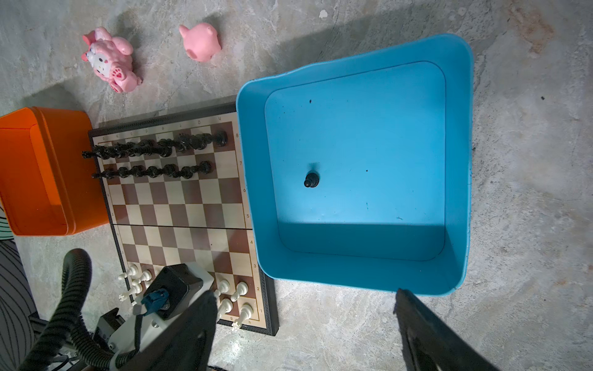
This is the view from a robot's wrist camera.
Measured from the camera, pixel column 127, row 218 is 13.1 in away.
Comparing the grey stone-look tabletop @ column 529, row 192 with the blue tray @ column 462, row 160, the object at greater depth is the grey stone-look tabletop.
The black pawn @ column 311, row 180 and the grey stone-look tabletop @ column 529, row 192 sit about 7.7 in from each other.
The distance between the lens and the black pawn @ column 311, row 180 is 8.9 in.
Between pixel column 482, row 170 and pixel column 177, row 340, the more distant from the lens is pixel column 482, row 170.
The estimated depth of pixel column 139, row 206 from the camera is 12.6 in.
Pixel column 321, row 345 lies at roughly 11.0 in from the camera.
